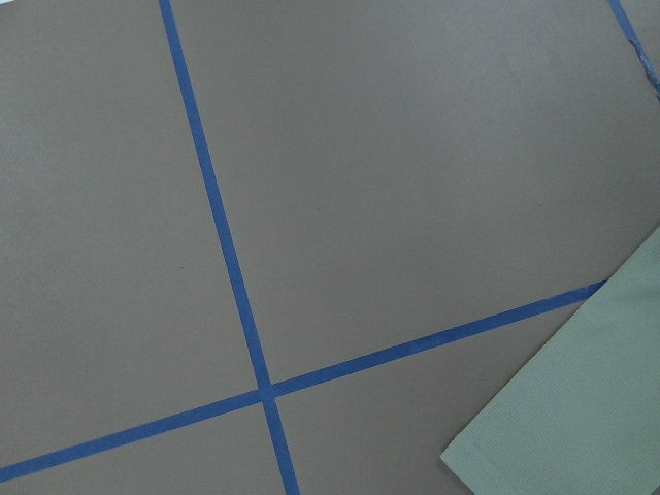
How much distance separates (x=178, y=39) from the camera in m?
0.42

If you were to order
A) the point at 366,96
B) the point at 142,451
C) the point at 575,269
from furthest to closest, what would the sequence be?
the point at 366,96 → the point at 575,269 → the point at 142,451

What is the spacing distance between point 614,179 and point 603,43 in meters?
0.13

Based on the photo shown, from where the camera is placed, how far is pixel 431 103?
0.41 meters

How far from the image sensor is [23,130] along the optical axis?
15.89 inches

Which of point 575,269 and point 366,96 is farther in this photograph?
point 366,96

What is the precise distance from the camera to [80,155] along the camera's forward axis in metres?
0.40

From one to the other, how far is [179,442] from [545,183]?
0.35 meters

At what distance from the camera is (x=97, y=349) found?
1.205 feet

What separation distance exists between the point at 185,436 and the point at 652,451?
0.35 m

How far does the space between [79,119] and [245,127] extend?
0.14 metres

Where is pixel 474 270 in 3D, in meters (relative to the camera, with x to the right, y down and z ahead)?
(0.116, 0.016, 0.385)

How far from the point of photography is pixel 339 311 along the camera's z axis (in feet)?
1.24

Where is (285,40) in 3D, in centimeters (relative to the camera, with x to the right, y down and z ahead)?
(-4.0, -18.6, 42.6)

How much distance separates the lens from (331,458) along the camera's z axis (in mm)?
354

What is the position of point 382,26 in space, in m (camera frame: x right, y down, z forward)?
(0.046, -0.201, 0.430)

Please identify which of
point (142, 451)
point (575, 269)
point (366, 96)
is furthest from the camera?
point (366, 96)

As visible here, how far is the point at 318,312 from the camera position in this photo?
0.38 metres

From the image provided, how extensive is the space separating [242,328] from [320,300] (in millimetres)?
64

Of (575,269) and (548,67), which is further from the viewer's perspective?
(548,67)

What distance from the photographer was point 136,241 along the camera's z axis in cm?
38.5

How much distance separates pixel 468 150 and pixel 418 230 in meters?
0.08
